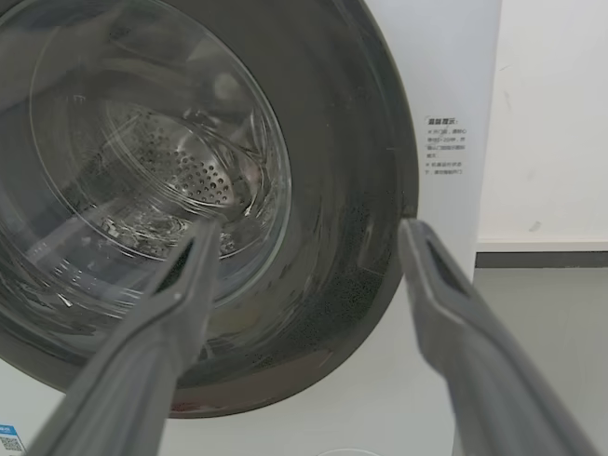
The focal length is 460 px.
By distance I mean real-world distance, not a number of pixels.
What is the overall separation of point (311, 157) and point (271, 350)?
189 millimetres

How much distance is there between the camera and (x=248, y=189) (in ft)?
1.423

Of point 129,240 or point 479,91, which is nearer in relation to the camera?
point 479,91

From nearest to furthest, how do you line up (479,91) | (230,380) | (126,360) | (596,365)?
1. (126,360)
2. (479,91)
3. (230,380)
4. (596,365)

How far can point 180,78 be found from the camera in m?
0.385

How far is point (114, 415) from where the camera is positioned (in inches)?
2.84

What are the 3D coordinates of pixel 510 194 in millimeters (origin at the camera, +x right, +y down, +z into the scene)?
(442, -74, 989)

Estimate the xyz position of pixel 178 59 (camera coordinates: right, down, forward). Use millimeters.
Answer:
(-104, -139, 371)

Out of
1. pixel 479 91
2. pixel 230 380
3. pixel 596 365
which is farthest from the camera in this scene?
pixel 596 365

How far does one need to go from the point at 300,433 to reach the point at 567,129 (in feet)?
2.560

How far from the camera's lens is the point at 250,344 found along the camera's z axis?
0.438 m

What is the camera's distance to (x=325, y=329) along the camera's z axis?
0.402 metres

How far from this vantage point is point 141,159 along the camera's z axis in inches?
17.48

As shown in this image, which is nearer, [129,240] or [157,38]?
[157,38]

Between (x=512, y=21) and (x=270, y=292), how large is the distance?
71.9cm

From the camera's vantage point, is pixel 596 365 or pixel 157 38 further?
pixel 596 365

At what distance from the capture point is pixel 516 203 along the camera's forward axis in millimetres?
998

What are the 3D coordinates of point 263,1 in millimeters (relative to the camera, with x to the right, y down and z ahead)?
(-27, -145, 288)

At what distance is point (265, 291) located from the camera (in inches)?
16.70

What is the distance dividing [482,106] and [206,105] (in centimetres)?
22.7

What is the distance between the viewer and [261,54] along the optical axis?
31.3 cm

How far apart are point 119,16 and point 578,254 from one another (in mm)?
1050

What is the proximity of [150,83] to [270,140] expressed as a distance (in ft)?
0.392
